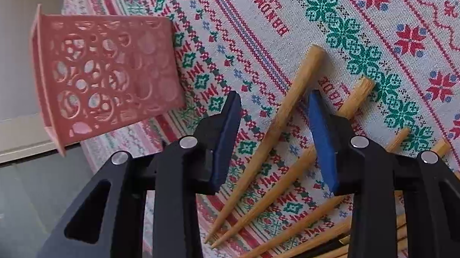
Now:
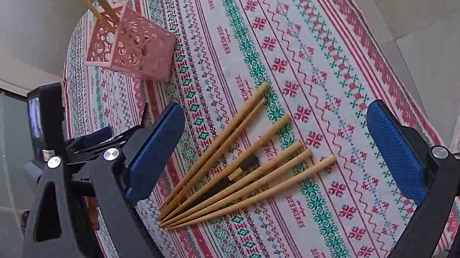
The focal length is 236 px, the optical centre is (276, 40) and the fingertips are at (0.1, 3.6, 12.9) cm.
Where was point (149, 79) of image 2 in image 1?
[157, 114]
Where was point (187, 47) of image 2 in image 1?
[193, 37]
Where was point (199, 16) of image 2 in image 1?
out of view
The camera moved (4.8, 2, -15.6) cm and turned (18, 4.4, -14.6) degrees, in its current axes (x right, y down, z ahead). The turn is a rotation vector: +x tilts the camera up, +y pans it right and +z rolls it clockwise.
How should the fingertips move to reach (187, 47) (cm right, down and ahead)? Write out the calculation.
Same point in image 1: (193, 37)
Lens distortion: small
With the camera's turn undone = (193, 37) rotated by (-18, -4.4, 14.6) degrees = (163, 88)
Shift in y = 88 - 47 = 41 px
Pixels from centre = 88 - 40 = 48 px
Depth = (focal length * move down - pixels from centre * move ahead) / shift = (236 * 2 - 48 * (-15.6)) / 41 = (472 - (-748.8)) / 41 = 1220.8 / 41 = 29.8 cm
Right of the camera: about -11.9 cm
Down from the camera: about 0.9 cm
Offset = (right, down, depth) - fingertips = (-11.9, 0.9, 29.8) - (0.1, 3.6, 12.9) = (-12.0, -2.7, 16.9) cm
Would closing now pinch that exact spot? no
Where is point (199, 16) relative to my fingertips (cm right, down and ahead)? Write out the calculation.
Same point in image 1: out of view, so can't triangulate
Depth: about 31.5 cm
Right of the camera: about -10.7 cm
Down from the camera: about -3.4 cm
Offset = (right, down, depth) - fingertips = (-10.7, -3.4, 31.5) - (0.1, 3.6, 12.9) = (-10.8, -7.0, 18.6) cm
Would closing now pinch that exact spot? no
